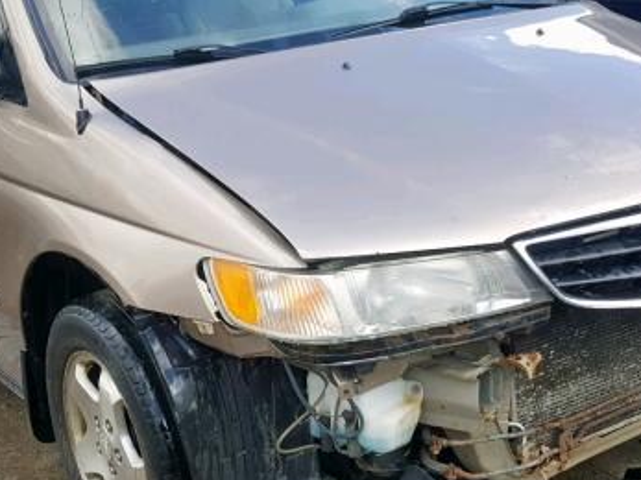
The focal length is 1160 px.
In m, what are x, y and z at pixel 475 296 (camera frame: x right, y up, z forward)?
(0.30, -0.11, 2.26)

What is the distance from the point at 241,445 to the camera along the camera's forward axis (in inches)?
99.0

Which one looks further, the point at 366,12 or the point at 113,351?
the point at 366,12

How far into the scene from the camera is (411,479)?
2.52 m

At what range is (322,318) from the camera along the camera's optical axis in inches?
88.3

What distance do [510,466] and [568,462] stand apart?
14cm

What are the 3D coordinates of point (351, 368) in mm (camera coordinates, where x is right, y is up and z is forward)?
(61, -250, 2289)

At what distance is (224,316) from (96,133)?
653 millimetres

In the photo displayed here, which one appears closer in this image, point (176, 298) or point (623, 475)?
point (176, 298)

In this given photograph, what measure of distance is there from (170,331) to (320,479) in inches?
18.2

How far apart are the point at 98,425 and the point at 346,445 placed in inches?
30.2

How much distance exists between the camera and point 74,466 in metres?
3.13

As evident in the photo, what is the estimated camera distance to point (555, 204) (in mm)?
2352

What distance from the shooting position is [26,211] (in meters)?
2.97

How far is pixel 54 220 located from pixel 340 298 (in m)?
0.92

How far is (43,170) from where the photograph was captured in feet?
9.44

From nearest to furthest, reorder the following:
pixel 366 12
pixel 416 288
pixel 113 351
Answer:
pixel 416 288, pixel 113 351, pixel 366 12

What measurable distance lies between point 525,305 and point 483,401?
26cm

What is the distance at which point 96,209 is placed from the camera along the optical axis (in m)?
2.68

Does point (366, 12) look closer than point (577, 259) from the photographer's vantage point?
No

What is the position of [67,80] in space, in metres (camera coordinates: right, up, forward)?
(-0.63, 0.40, 2.88)

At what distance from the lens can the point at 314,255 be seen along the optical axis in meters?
2.27

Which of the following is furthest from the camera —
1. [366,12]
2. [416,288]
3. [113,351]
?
[366,12]
